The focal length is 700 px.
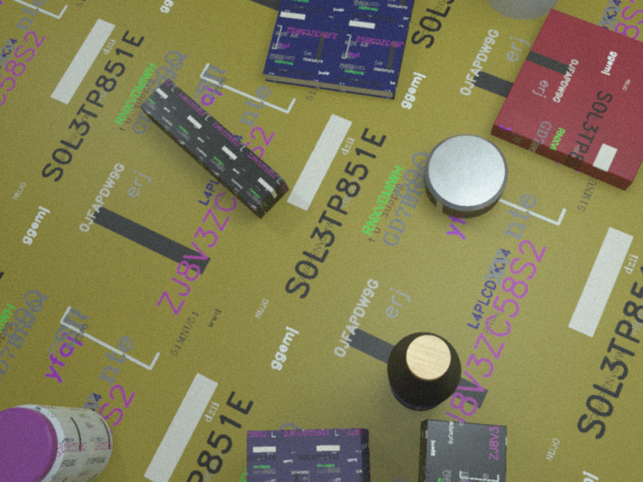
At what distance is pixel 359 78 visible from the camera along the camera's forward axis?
77.8cm

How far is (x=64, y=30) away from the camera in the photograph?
33.76 inches

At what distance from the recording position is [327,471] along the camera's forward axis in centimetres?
54.9

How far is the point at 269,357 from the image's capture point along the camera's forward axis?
725 millimetres

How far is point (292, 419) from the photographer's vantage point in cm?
70.6

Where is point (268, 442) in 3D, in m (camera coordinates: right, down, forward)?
(-0.043, 0.161, 0.560)

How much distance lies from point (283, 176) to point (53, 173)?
0.269 metres

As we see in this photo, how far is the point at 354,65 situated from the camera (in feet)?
2.568

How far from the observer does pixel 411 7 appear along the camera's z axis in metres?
0.795

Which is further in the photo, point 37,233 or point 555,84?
point 37,233

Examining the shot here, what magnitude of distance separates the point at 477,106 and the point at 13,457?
0.576 m

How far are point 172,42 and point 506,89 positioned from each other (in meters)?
0.395

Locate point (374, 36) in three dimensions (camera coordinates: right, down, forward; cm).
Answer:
(5.9, -23.1, 78.9)

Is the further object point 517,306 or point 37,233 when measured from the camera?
point 37,233

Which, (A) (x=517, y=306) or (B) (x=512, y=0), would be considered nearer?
(A) (x=517, y=306)

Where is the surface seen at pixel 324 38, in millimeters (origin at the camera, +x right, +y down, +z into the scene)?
(3, -231, 796)

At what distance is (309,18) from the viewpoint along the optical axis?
0.805m

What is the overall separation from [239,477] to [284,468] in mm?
162

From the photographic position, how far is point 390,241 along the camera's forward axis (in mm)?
743

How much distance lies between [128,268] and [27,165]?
7.15 inches

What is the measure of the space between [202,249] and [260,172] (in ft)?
0.350
